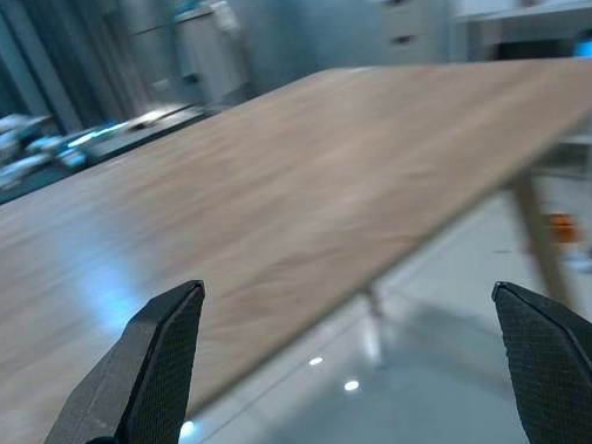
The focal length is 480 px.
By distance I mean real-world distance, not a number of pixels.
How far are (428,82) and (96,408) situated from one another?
82.2 cm

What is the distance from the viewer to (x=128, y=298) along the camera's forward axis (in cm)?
39.6

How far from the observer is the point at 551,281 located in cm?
75.6

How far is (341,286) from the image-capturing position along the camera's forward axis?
0.345 meters

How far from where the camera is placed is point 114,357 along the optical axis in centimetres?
7.5

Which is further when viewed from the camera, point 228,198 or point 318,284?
point 228,198

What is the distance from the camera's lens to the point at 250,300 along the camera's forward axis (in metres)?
0.353

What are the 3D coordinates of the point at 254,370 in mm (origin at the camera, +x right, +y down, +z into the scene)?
(-26, 93, 295)

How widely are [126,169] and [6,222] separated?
0.634 ft

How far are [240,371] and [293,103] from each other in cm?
67.7

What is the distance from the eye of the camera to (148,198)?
0.616 metres

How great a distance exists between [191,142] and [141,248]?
396 mm

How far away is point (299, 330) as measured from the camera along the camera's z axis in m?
0.315

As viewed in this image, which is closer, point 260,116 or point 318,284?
point 318,284

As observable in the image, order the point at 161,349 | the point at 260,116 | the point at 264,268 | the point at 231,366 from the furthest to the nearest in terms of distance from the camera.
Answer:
the point at 260,116 > the point at 264,268 > the point at 231,366 > the point at 161,349

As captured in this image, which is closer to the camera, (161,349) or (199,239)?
(161,349)

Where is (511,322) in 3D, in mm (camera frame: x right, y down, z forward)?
(46, 21, 100)

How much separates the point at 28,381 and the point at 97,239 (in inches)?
8.83

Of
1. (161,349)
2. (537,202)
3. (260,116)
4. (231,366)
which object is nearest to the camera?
(161,349)

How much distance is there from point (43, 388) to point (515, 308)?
322 mm

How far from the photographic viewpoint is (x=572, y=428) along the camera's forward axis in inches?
2.91

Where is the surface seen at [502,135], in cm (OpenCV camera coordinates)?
(22.7, -9.5, 52.4)

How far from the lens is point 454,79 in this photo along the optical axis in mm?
789
